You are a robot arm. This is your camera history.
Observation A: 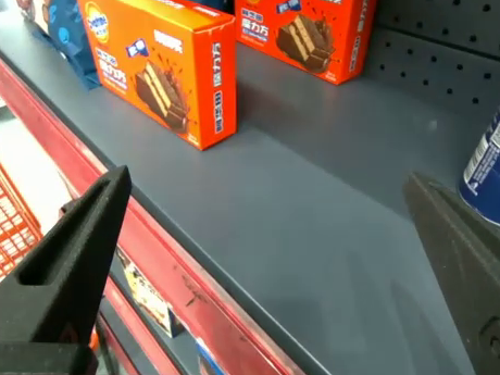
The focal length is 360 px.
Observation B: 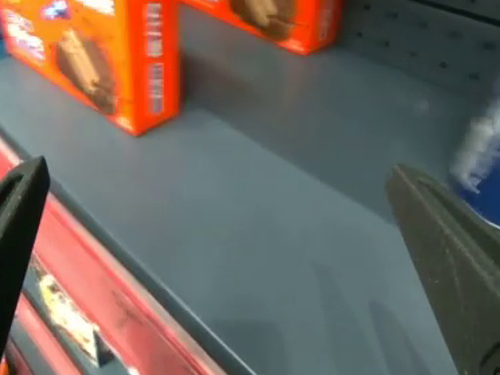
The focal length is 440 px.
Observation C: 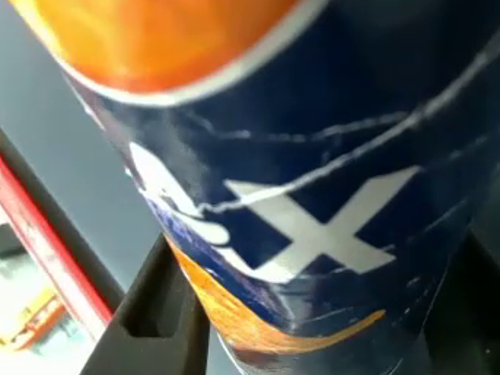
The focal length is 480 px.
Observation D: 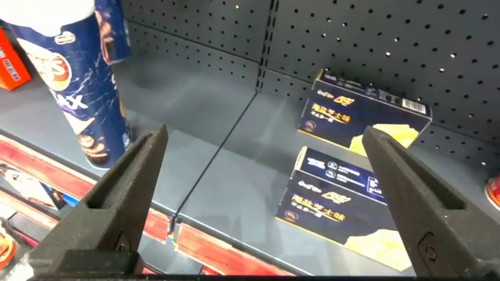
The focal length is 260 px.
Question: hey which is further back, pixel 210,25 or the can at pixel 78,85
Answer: pixel 210,25

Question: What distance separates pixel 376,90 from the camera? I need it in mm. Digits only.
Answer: 405

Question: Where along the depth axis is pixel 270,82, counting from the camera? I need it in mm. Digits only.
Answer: 496

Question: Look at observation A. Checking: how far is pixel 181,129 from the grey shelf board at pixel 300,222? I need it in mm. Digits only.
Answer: 144

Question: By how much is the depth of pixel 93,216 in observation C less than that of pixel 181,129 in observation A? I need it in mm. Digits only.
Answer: 77

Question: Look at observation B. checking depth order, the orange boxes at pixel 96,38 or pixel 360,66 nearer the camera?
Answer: orange boxes at pixel 96,38

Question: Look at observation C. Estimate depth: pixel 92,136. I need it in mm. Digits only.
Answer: 287

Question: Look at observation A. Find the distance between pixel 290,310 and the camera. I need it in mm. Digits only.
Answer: 217

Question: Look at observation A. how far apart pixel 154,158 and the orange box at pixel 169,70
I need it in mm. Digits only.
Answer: 78

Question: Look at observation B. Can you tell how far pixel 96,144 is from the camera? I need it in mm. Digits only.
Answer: 307

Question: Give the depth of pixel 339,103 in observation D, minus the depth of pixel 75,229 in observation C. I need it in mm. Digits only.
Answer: 155

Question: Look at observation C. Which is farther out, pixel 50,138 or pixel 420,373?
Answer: pixel 50,138

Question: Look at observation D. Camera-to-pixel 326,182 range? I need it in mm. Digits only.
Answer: 266

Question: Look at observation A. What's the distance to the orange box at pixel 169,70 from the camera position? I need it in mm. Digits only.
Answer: 301

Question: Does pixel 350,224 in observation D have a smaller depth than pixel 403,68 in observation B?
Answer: Yep

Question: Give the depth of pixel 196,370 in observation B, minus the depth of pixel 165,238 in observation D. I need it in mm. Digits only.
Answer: -129

